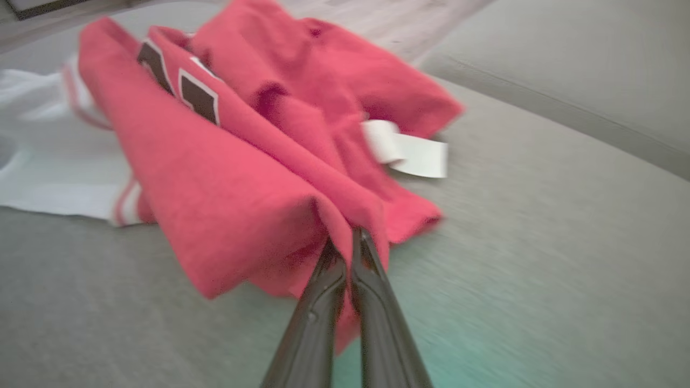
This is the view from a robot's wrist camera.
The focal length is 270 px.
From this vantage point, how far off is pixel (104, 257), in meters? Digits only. 0.137
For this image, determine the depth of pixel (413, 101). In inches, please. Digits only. 6.6
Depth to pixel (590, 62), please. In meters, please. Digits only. 0.354
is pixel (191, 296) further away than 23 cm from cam No.
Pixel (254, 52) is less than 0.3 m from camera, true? Yes.
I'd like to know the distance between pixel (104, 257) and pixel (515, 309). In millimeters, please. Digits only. 209
